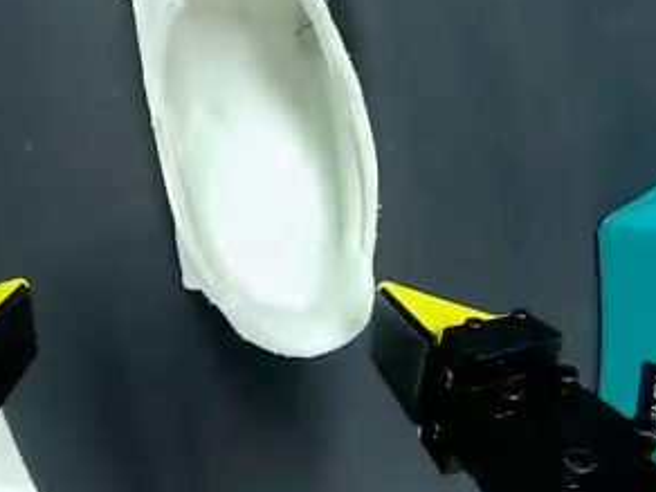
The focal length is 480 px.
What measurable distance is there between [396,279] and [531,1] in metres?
0.204

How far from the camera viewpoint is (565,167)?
0.295 metres

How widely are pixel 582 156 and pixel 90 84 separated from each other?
321 mm

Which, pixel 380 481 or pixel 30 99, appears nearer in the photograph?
pixel 30 99

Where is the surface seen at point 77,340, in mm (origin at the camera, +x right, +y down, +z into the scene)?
(-136, 60, 241)

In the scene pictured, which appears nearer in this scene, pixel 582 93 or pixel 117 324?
pixel 117 324

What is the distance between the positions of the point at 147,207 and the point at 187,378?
101mm

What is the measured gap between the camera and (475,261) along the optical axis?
0.939ft

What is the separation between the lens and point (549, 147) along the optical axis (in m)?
0.290

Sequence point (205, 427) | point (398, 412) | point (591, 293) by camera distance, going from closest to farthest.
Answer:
point (205, 427)
point (398, 412)
point (591, 293)

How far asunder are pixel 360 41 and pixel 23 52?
19.5cm

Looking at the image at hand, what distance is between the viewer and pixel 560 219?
29.9cm

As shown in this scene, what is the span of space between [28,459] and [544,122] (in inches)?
15.66

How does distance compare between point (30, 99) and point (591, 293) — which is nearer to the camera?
point (30, 99)

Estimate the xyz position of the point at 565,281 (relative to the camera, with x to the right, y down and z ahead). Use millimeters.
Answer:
(168, 35, 307)

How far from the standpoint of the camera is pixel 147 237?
24.0 cm

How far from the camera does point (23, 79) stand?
21.2 centimetres

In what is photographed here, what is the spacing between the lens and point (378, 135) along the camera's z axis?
0.261m

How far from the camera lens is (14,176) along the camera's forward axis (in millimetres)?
219

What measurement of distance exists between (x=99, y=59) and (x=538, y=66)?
0.275 meters

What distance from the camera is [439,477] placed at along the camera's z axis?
0.309m

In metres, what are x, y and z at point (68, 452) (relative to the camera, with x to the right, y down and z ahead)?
(-0.148, 0.142, 0.250)

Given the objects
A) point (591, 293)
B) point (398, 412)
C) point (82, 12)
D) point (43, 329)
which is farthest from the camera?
point (591, 293)
